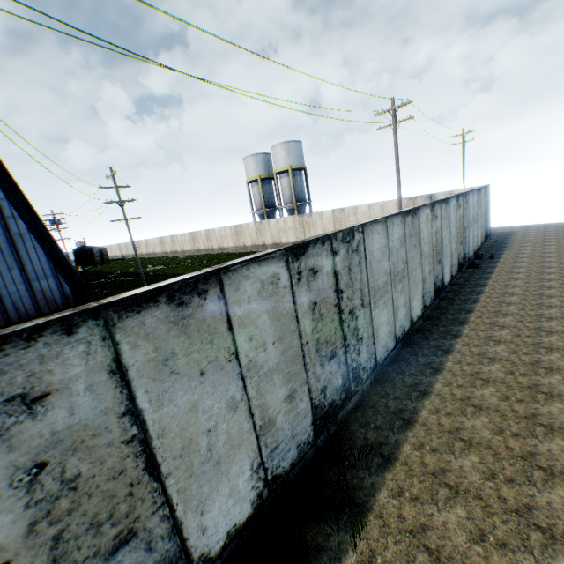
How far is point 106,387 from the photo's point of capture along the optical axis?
8.16ft

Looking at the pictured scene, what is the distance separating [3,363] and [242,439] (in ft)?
8.76

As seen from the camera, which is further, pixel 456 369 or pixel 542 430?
pixel 456 369

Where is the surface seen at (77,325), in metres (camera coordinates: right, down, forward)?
(-1.68, 0.36, 2.32)

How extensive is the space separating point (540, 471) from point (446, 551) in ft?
6.61

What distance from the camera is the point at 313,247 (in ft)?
15.2

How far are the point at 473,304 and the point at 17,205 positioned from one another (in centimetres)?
2189

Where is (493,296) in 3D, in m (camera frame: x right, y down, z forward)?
(7.87, 0.54, 10.47)

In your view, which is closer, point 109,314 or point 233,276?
point 109,314

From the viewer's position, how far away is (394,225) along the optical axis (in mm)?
7102

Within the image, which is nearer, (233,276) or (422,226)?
(233,276)

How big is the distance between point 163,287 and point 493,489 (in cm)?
527

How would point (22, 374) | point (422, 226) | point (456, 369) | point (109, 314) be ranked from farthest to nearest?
point (422, 226) > point (456, 369) > point (109, 314) > point (22, 374)

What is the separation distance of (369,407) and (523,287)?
9113mm

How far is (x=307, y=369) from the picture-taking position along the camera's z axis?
4664 mm

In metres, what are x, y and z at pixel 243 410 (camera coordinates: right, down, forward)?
(-0.50, 1.67, 3.67)

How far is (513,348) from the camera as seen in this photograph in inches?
283

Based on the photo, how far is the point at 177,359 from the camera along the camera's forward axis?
297cm

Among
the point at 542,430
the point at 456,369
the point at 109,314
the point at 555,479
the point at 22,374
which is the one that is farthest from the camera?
the point at 456,369

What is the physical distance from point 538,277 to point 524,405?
8938mm

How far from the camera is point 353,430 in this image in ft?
18.0

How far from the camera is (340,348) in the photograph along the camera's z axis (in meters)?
5.41

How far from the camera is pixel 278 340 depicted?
4.12 metres
